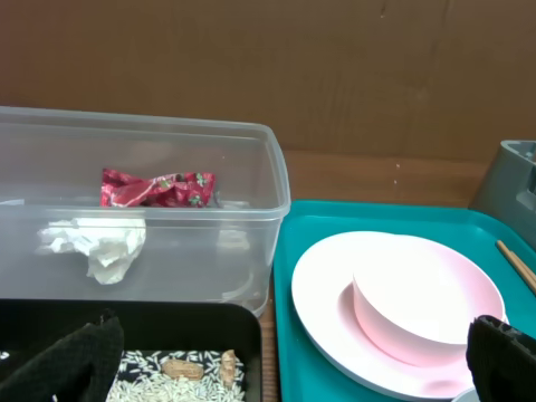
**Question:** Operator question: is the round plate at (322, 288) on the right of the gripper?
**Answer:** Yep

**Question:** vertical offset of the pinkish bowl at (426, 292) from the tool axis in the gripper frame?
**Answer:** Down: 15.4cm

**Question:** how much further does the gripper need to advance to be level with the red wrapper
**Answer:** 26.9cm

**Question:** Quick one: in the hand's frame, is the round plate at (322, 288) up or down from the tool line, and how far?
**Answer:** Down: 13.9cm

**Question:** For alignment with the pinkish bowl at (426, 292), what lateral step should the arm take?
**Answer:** Right: 12.2cm

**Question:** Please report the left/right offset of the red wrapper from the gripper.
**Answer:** Left: 12.2cm

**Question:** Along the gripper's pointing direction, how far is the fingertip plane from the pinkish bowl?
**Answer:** 19.9cm

